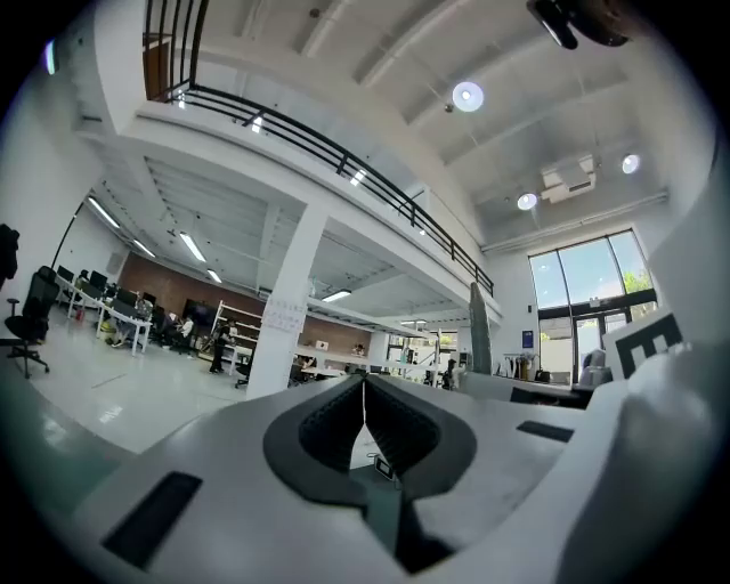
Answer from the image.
Depth of pixel (251, 269) from the viewer? ~3.93 meters.
Calculate the distance from pixel (444, 213) to pixel (251, 269). ~5.09 meters.
Report the depth value at pixel (300, 283). ~1.28 meters.
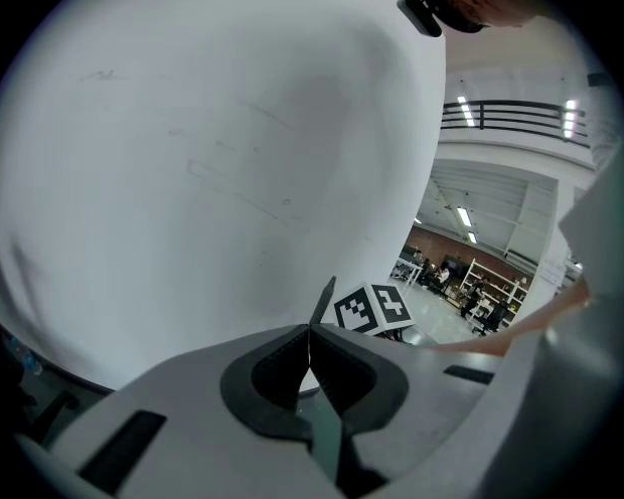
Depth of pixel (298, 205) from the viewer? ~0.27 meters.
Calculate the distance from pixel (299, 253) to pixel (208, 204). ~0.18 meters.
Report the depth value at pixel (299, 253). ~0.30 meters.
